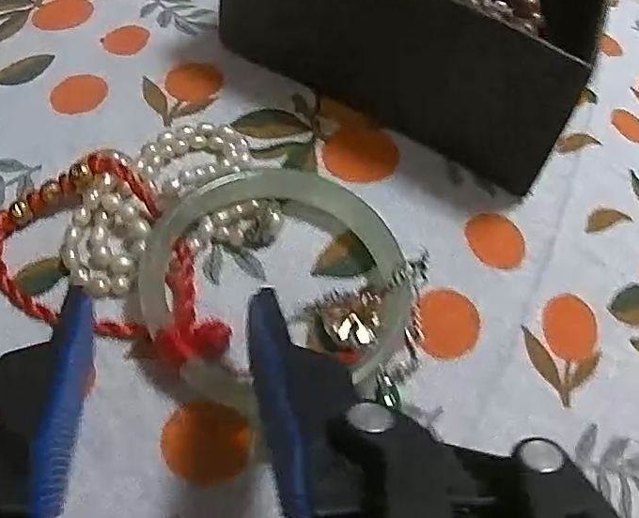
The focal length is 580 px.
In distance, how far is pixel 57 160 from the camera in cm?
16.9

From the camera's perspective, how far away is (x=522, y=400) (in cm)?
15.0

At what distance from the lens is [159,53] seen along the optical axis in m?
0.20

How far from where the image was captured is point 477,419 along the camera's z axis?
0.14 meters

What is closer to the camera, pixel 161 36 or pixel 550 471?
pixel 550 471

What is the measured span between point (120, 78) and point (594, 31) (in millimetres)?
167

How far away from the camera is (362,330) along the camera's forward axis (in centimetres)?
15.1

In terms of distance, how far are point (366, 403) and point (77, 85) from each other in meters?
0.16

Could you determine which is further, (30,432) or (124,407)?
(124,407)

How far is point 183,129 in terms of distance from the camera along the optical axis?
0.18 meters

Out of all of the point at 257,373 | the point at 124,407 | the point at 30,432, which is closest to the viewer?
the point at 30,432

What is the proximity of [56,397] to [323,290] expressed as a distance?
0.285 ft

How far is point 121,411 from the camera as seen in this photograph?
0.13 meters

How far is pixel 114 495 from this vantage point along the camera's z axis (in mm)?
120

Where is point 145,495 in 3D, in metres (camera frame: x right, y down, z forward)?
(-0.037, 0.056, 0.121)

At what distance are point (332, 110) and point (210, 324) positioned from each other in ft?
0.31

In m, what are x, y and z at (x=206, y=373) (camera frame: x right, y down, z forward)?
(-0.025, 0.027, 0.133)
